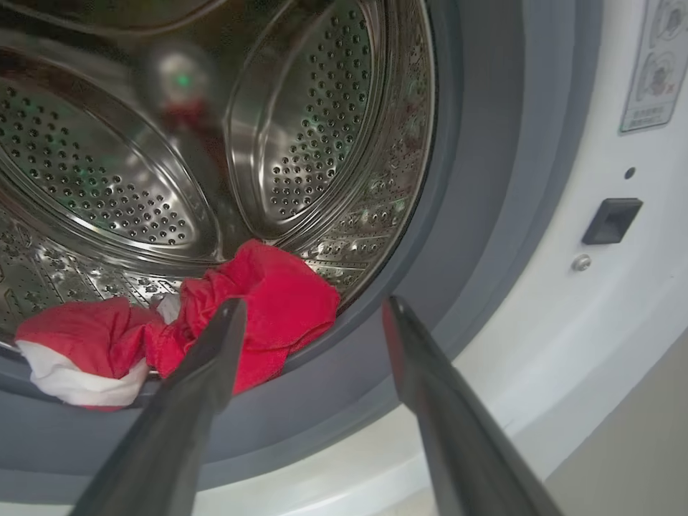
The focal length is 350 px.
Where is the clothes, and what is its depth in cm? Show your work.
Position in the image: (269, 308)
Opposite edges: (36, 386), (334, 287)
Span in pixels = sqrt((334 - 36)^2 + (386 - 287)^2) = 314 px
Physical span: about 18.2 cm
Depth = focal length * physical span / span in pixels = 350 * 18.2 / 314 = 20.3 cm
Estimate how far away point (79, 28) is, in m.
0.33
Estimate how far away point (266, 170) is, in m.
0.46
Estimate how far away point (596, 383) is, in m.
0.20
